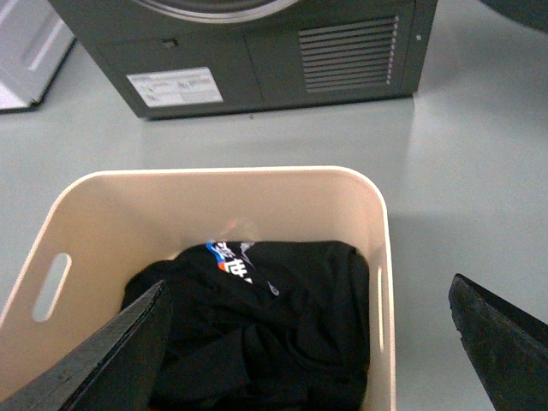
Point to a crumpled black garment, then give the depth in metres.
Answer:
(258, 335), 0.415 metres

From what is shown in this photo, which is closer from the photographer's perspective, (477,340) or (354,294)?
(477,340)

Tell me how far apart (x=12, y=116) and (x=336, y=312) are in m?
0.952

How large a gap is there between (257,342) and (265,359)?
0.028 meters

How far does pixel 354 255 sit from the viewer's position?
0.440 metres

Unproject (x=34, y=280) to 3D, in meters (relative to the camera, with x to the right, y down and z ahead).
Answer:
(-0.256, 0.076, 0.361)

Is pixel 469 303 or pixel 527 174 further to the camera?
pixel 527 174

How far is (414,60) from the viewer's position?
561 mm

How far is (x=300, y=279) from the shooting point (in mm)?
435

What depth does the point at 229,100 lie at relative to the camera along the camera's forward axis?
0.669 metres

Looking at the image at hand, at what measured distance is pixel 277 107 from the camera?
26.67 inches

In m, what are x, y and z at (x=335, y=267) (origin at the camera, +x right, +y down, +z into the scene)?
(0.078, 0.074, 0.436)

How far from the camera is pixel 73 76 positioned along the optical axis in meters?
0.895

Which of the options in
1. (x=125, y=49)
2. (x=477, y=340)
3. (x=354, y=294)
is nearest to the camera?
(x=477, y=340)

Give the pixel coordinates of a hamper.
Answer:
(223, 181)

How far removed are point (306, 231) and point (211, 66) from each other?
35.0cm

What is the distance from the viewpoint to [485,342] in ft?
0.274

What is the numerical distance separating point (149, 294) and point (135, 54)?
2.007 feet

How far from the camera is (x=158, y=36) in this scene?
54.9 cm
